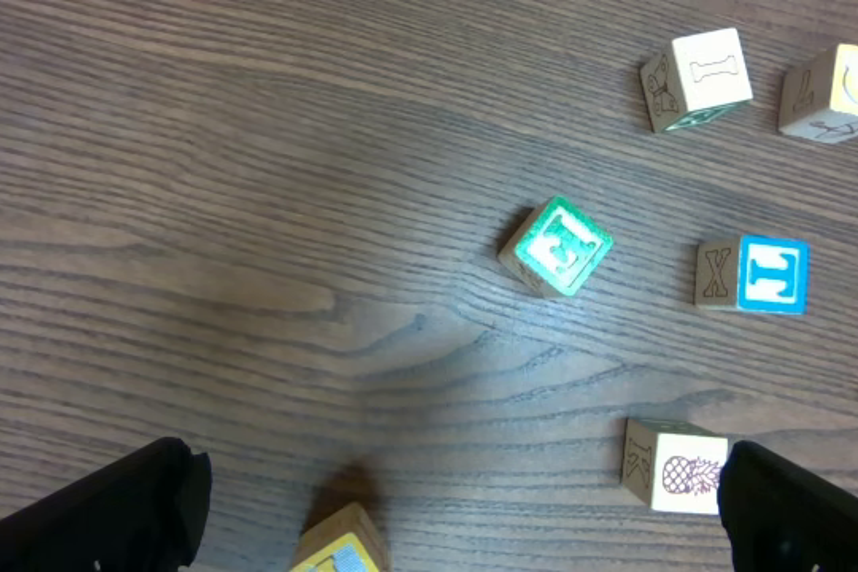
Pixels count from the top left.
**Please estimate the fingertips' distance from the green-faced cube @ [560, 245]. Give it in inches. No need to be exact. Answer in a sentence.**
Distance from the claw tips to the green-faced cube @ [560, 245] is estimated at 5 in.

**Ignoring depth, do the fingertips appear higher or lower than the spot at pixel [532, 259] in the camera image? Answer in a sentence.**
The fingertips are lower in the camera image.

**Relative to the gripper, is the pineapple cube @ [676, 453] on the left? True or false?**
False.

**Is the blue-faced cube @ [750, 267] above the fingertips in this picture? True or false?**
True.

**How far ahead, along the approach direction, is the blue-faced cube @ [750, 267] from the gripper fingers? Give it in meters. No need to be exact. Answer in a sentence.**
The gripper's remaining advance to be level with the blue-faced cube @ [750, 267] is 0.12 m.

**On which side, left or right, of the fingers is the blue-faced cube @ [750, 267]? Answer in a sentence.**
Relative to the end effector, the blue-faced cube @ [750, 267] falls on the right.

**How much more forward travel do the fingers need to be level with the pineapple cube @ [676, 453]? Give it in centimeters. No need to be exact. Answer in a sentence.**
Ignoring sideways offset, the pineapple cube @ [676, 453] is ahead of the fingertips along the gripper's axis by 8 cm.

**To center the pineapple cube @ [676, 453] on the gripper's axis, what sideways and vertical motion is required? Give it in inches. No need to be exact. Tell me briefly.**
You'd move 4 in to the right and 3 in down.

